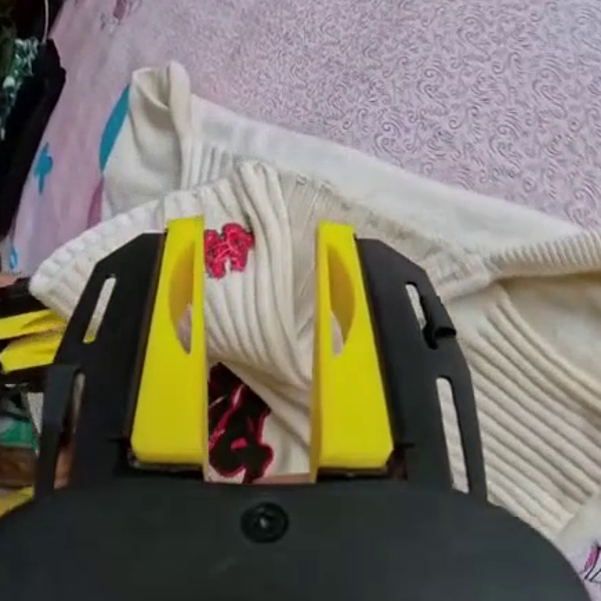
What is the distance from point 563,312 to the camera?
5.89 inches

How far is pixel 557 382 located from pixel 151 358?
0.514 feet

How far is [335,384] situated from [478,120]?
0.168m

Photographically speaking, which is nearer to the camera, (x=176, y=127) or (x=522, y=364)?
(x=522, y=364)

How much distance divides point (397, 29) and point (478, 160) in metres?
0.098

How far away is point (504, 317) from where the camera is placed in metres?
0.161

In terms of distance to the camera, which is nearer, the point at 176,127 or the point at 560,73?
the point at 560,73

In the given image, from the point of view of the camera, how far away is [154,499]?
0.166ft

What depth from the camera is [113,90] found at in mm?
397

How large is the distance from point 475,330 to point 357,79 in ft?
0.527

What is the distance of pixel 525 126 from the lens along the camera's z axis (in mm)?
162

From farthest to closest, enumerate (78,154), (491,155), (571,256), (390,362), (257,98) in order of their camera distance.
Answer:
(78,154)
(257,98)
(491,155)
(571,256)
(390,362)

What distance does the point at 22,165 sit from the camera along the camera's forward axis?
56.3cm

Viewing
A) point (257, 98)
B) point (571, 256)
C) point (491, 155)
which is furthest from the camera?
point (257, 98)

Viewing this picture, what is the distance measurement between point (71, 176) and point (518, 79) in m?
0.536

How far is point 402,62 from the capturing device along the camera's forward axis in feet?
0.633

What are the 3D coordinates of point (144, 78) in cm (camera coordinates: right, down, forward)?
(-14.1, -19.8, 29.2)

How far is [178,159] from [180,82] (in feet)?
0.227

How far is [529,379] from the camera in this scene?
0.504 ft

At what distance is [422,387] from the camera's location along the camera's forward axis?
7.7cm

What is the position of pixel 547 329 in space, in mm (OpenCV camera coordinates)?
(107, 17, 153)

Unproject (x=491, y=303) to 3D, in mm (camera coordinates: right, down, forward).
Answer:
(85, 4, 164)

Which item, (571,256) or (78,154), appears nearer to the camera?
(571,256)
